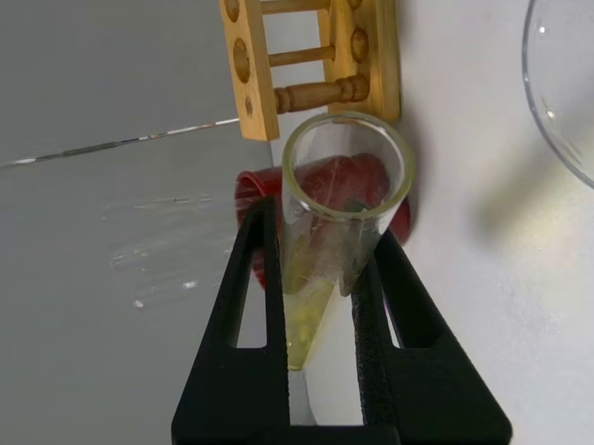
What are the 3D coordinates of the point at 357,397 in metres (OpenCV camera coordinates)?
(0.058, 0.170, 0.430)

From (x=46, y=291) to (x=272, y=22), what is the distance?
325 millimetres

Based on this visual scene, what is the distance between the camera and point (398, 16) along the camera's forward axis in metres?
0.245

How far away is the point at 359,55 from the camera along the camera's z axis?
268 millimetres

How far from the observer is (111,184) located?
41.0 cm

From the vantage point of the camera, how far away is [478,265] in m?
0.240

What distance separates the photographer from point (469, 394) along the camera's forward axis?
0.241 ft

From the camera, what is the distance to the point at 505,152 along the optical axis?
0.206 m

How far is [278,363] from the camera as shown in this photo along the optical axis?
0.079 metres

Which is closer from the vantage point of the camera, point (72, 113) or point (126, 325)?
point (72, 113)

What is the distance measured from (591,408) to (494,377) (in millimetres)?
54

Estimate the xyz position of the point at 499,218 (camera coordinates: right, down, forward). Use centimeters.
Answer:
(9.7, -0.2, 21.9)

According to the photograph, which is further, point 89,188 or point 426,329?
point 89,188

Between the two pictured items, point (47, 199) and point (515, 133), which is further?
point (47, 199)

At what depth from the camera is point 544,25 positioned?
0.175 meters

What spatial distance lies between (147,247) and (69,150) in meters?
0.118

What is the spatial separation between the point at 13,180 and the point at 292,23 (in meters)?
0.273

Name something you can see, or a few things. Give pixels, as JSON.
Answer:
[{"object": "tube", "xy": [341, 183]}]
